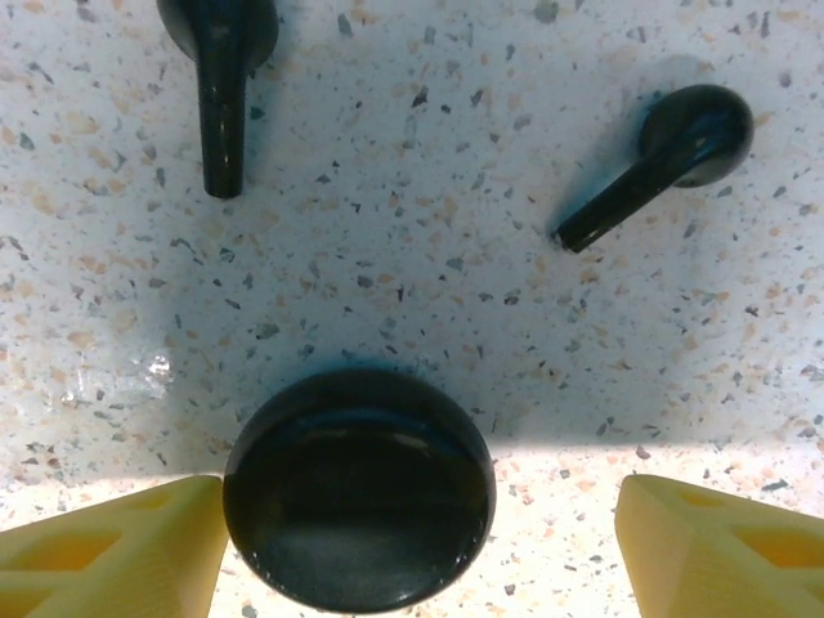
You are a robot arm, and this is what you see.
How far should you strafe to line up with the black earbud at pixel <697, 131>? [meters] 0.040 m right.
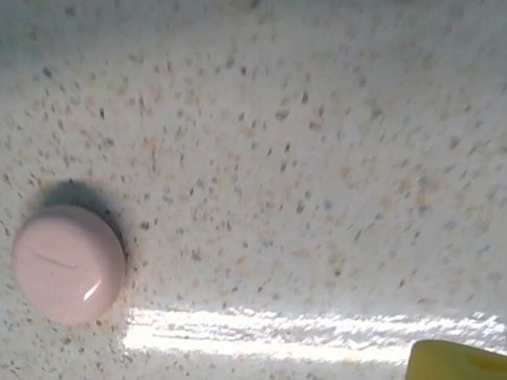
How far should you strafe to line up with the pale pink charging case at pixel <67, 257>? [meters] 0.050 m left.
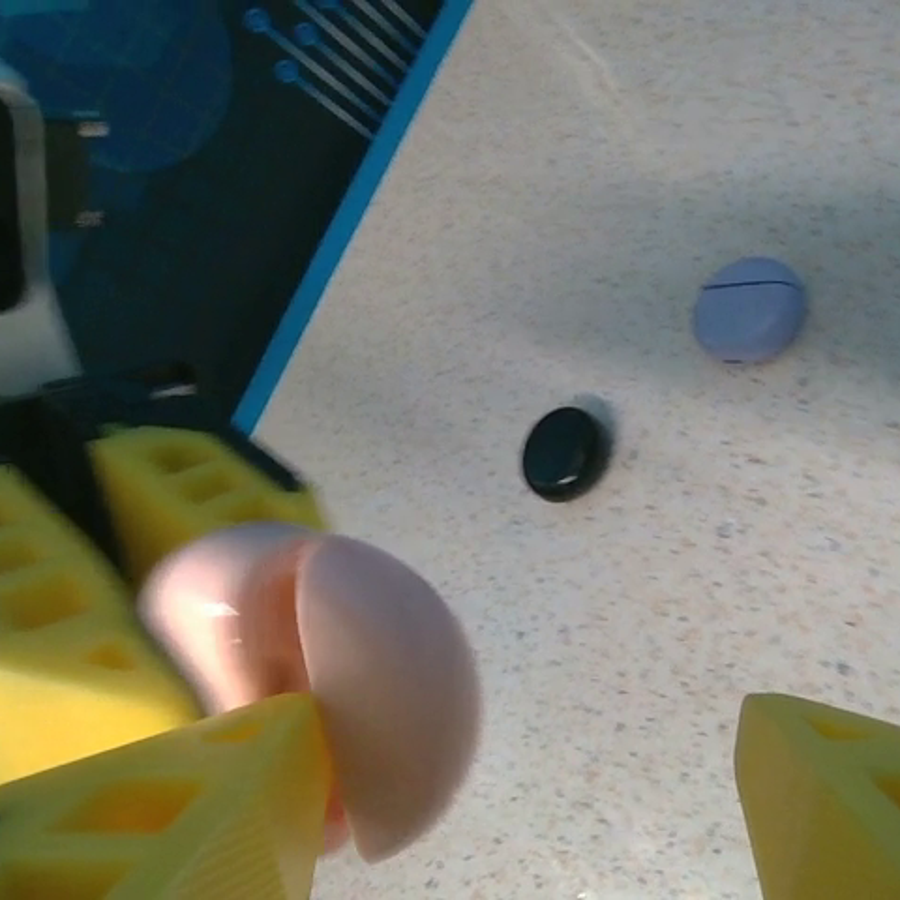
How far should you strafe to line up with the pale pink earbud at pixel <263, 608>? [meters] 0.033 m left.
